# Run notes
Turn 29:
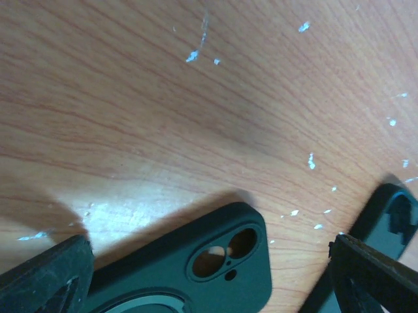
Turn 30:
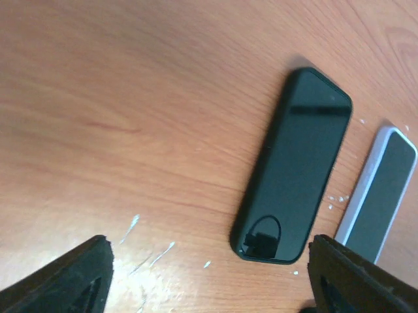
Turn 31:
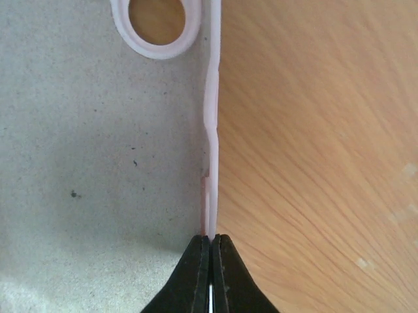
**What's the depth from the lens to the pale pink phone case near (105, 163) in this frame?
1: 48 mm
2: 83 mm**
2

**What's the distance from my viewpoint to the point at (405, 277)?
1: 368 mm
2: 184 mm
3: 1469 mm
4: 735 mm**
2

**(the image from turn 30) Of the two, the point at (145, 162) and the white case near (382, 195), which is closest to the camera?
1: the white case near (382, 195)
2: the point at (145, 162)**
2

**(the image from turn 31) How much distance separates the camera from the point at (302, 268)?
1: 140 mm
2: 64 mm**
1

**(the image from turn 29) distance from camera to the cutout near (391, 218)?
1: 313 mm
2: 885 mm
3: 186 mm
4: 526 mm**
3

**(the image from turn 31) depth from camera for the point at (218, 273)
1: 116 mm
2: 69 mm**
2

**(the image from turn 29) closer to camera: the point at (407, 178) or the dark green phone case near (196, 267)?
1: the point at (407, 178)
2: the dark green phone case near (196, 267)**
2

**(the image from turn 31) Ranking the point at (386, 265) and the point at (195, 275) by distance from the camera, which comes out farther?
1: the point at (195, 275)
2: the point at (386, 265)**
2

